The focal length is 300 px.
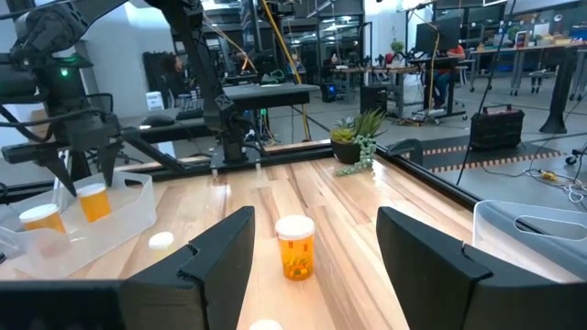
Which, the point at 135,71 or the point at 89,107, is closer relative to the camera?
the point at 89,107

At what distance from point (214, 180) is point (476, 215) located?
0.53m

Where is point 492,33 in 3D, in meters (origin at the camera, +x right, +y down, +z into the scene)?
(3.141, -2.071, 4.566)

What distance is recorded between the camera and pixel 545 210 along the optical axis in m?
0.34

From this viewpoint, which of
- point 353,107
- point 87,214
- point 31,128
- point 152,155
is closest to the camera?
point 31,128

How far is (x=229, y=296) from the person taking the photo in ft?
0.25

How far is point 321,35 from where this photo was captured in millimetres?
4689

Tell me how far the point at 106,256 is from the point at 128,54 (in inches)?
197.28

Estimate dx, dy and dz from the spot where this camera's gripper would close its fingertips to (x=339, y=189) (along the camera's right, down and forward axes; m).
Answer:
(0.086, 0.028, 0.485)

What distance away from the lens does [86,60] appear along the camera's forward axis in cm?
46.6

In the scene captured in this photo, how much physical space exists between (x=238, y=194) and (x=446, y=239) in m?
0.55

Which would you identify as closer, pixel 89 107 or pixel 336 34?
pixel 89 107

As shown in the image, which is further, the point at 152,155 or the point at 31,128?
the point at 152,155

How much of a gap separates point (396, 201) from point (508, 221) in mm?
190

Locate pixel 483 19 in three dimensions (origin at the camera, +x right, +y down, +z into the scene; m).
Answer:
(2.973, -2.266, 4.528)

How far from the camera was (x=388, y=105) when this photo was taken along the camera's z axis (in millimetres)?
4549

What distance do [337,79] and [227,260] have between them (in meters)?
5.11

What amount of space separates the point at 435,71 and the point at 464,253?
178.80 inches

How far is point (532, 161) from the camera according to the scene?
2.79 m

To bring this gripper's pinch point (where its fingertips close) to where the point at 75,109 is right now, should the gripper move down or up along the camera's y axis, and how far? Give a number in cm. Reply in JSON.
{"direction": "up", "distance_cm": 10.6}

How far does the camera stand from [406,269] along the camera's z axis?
0.09m

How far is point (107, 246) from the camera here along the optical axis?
0.45 meters

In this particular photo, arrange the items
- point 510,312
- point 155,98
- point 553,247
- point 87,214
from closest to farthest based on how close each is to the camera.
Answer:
point 510,312
point 553,247
point 87,214
point 155,98

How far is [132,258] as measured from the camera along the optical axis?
0.42 m

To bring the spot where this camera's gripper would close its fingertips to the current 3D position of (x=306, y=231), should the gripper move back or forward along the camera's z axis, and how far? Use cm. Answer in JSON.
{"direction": "forward", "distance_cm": 23.3}

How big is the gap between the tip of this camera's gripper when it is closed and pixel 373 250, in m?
0.32

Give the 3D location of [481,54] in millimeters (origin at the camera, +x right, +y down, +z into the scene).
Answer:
(2916, -1719, 4510)
